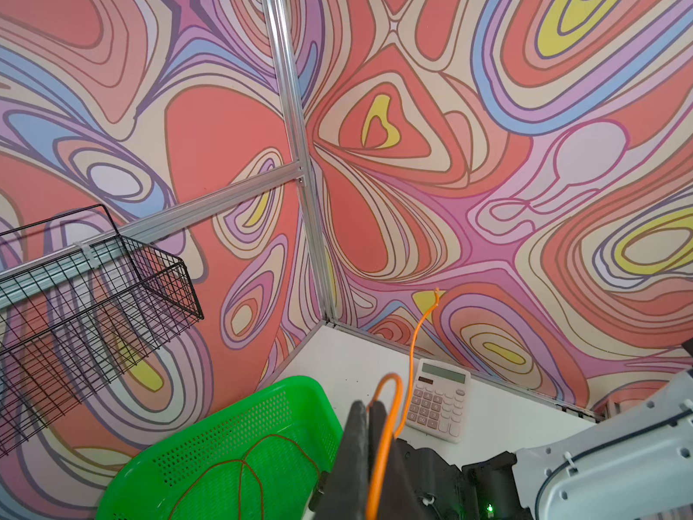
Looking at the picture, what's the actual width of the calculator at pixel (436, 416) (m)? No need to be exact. roughly 0.11 m
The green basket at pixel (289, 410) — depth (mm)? roughly 626 mm
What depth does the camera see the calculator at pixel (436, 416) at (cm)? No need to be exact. roughly 61 cm
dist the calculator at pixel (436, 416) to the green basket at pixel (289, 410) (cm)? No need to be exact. roughly 31 cm
